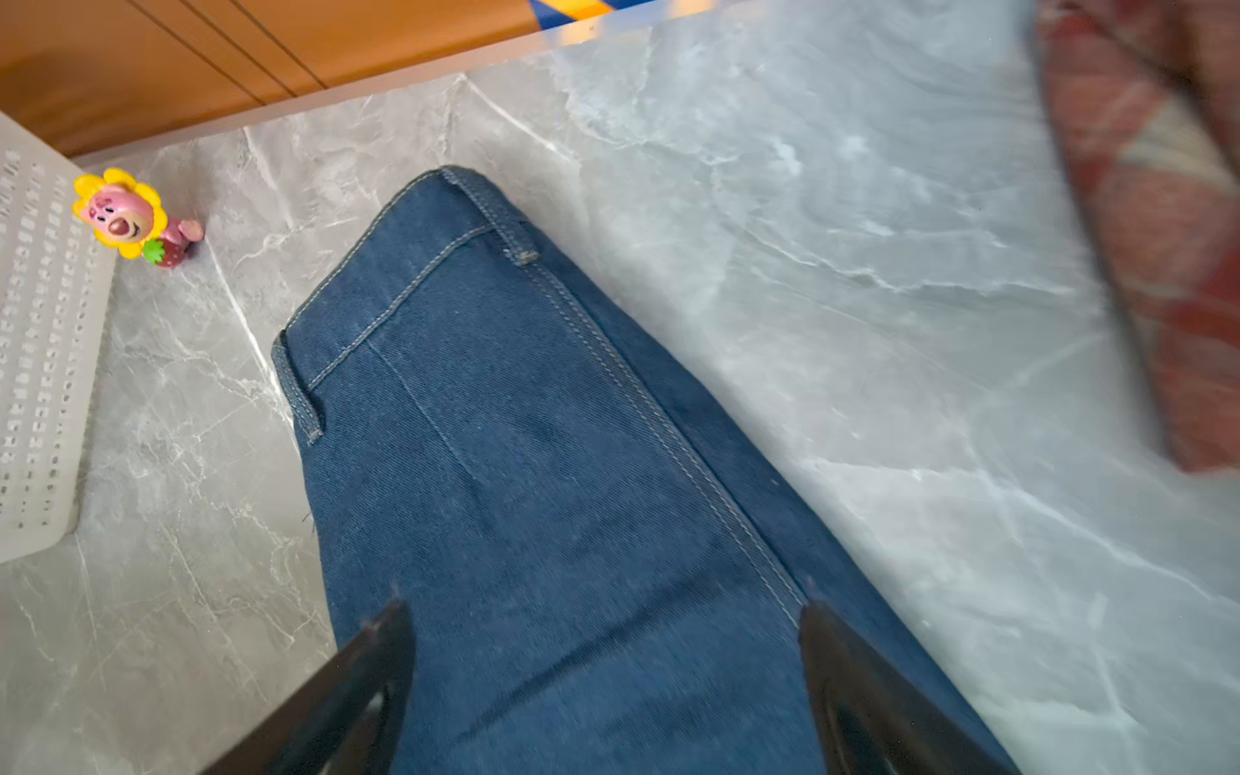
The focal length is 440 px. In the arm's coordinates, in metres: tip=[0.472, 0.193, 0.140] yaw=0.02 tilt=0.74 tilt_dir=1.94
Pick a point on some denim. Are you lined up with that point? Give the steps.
Denim: at (540, 488)
Where the gripper would land if lowered vertically: (675, 544)
Gap right in the picture ≈ -0.065 m
Gap up in the picture ≈ 0.024 m
Picture right, in the arm's axes = (cos(yaw), sin(yaw)) = (cos(0.02), sin(0.02)) = (1.000, 0.020)
Picture up, in the arm's axes = (-sin(yaw), cos(yaw)) = (-0.020, 1.000)
Move = gap right × picture right + gap up × picture up = -0.065 × (1.000, 0.020) + 0.024 × (-0.020, 1.000) = (-0.065, 0.023) m
New position = tip + move = (0.472, 0.193) + (-0.065, 0.023) = (0.407, 0.216) m
Distance to move = √((-0.065)² + 0.023²) = 0.069 m
Lined up (within 0.02 m)? 0.069 ≥ 0.02, so no
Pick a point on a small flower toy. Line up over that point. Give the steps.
Small flower toy: at (118, 205)
Where the gripper would land if lowered vertically: (675, 544)
Gap right in the picture ≈ -0.384 m
Gap up in the picture ≈ 0.210 m
Picture right, in the arm's axes = (cos(yaw), sin(yaw)) = (cos(0.02), sin(0.02)) = (1.000, 0.020)
Picture up, in the arm's axes = (-sin(yaw), cos(yaw)) = (-0.020, 1.000)
Move = gap right × picture right + gap up × picture up = -0.384 × (1.000, 0.020) + 0.210 × (-0.020, 1.000) = (-0.388, 0.202) m
New position = tip + move = (0.472, 0.193) + (-0.388, 0.202) = (0.084, 0.395) m
Distance to move = √((-0.388)² + 0.202²) = 0.437 m
Lined up to begin with (within 0.02 m)? 0.437 ≥ 0.02, so no
